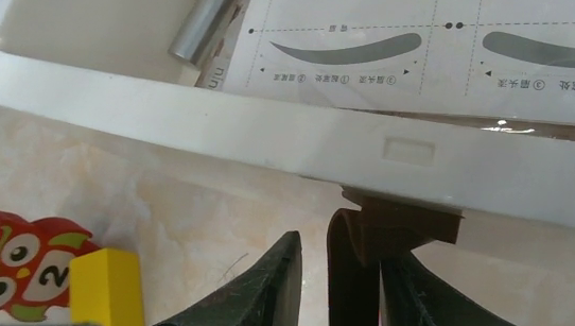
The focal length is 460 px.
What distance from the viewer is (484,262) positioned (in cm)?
19.8

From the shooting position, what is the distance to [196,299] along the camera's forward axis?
252 mm

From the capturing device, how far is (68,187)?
31.7 cm

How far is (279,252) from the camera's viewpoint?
0.123 metres

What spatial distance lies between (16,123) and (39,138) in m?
0.030

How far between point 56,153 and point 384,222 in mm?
291

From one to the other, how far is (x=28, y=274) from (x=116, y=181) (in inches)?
2.91

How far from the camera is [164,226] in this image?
0.906ft

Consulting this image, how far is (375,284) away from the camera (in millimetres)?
118

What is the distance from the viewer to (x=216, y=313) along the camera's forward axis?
0.084 m

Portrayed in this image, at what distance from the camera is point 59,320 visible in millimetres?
282

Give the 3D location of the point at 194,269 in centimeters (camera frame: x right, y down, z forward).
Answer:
(-5.0, 5.8, 25.9)

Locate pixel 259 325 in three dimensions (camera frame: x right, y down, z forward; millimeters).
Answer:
(-5, 28, 79)

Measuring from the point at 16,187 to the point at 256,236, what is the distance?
7.40 inches

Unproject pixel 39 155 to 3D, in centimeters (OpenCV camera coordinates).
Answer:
(-16.7, -0.5, 33.8)

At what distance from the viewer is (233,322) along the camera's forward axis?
0.078 meters
